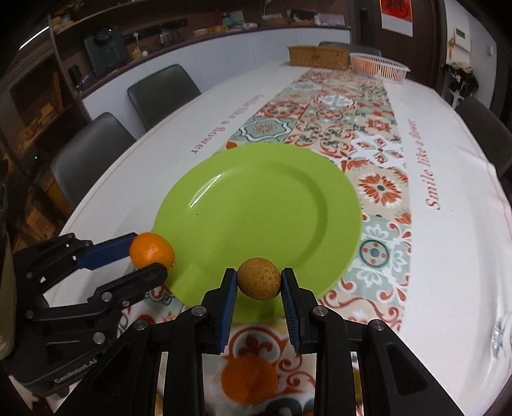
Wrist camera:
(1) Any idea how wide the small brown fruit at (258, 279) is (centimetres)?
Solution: 2.5
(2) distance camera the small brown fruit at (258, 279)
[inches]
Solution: 4.2
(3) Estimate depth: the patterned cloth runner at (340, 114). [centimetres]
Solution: 32.5
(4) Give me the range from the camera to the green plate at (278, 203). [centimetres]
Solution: 21.0
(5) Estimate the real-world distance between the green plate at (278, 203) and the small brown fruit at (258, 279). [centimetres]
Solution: 11.6
